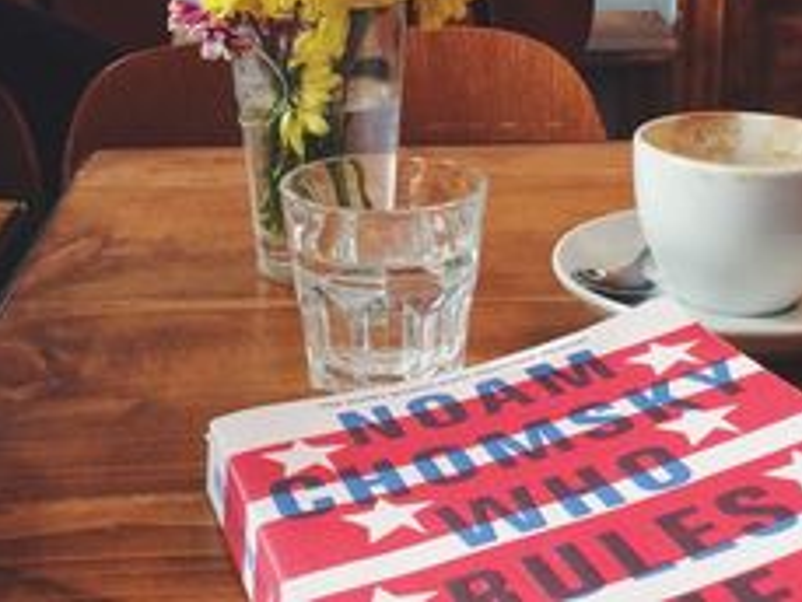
At what distance from the camera does the white saucer appear?
Estimated at 88.7 cm.
how far away is the glass of water @ [383, 264] from the camera in this shot
88.3 cm, roughly.
From the camera's point of view, is the glass vase @ [344, 120] more than 240 cm away? Write 1 for yes and 0 for no.
0
How far back from the lens is the spot at [800, 456]?
Depth: 78.4 cm.
does the spot at [562, 369] exceed 200 cm in distance from the camera
Write 1 for yes and 0 for no.
0
